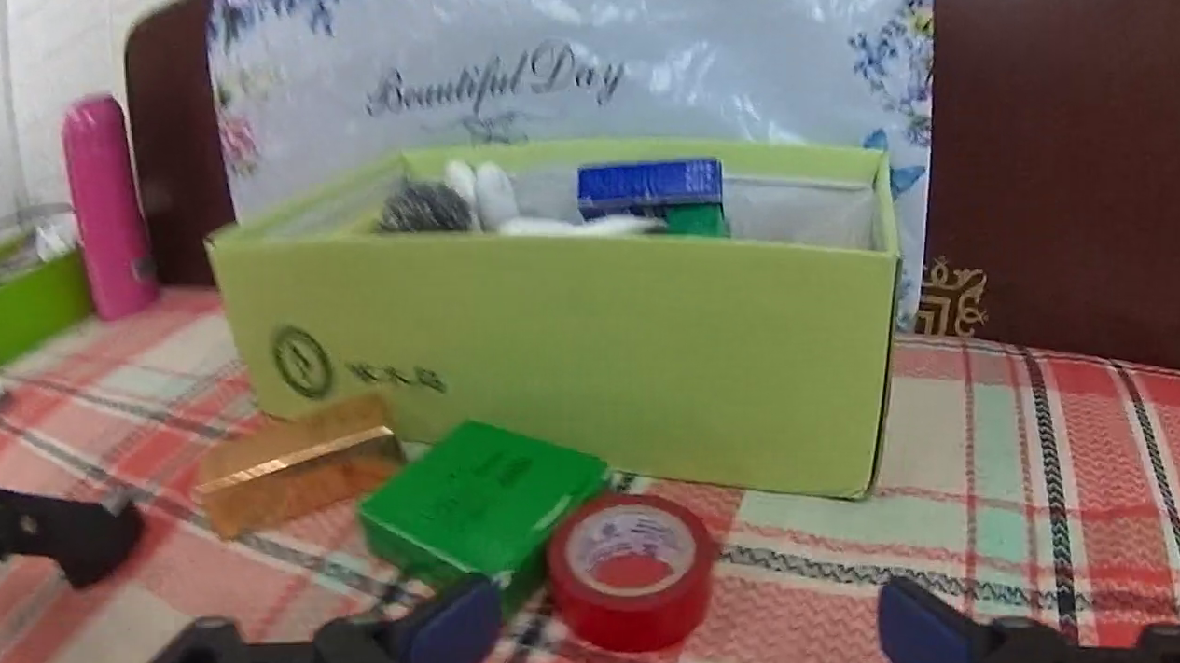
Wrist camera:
Which vertical direction in the frame gets the red tape roll over to the green-rimmed box at [736, 363]? -> up
Pretend the robot grabs the red tape roll and brings it to the brown box at [270, 476]. Does the gripper carry it left or right in the frame? -> left
To end up at the green-rimmed box at [736, 363], should the brown box at [270, 476] be nudged left or right? -> right
In the image, to move the brown box at [270, 476] to the green-rimmed box at [736, 363], is the direction down or up? -> up
Is the red tape roll too wide for gripper fingers that max out at 10 centimetres? Return a boolean. -> false
